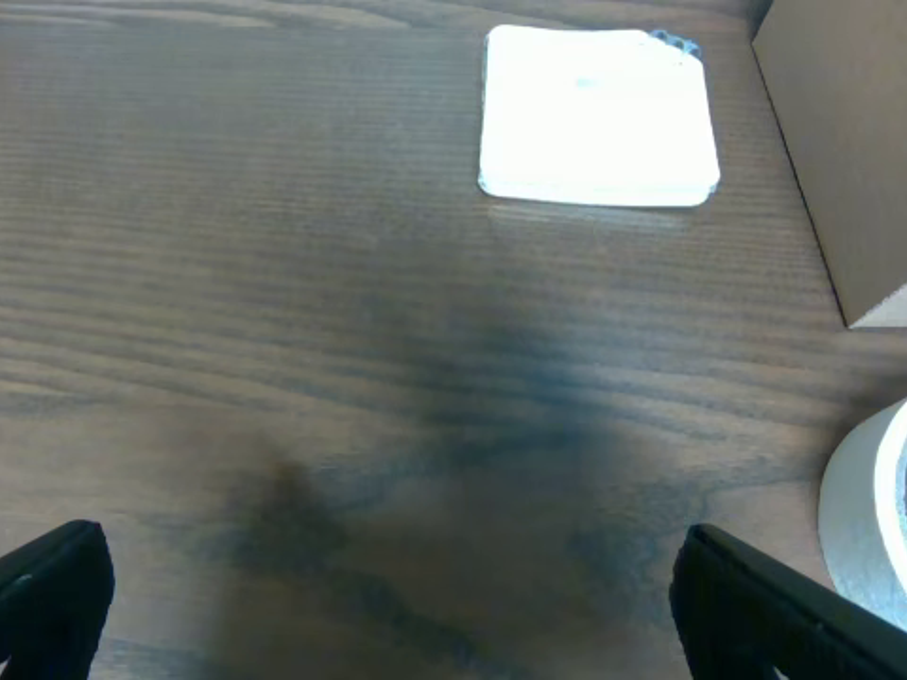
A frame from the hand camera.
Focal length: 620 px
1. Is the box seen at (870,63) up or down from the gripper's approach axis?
up
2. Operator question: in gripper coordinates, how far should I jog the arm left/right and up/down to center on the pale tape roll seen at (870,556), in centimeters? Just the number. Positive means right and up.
(11.5, -3.6)
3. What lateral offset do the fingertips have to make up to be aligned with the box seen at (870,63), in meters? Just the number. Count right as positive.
0.145
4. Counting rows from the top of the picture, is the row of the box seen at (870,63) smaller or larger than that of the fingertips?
smaller
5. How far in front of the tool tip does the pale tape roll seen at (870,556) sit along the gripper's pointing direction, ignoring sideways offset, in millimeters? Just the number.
36
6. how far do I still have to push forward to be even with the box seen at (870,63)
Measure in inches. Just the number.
5.1
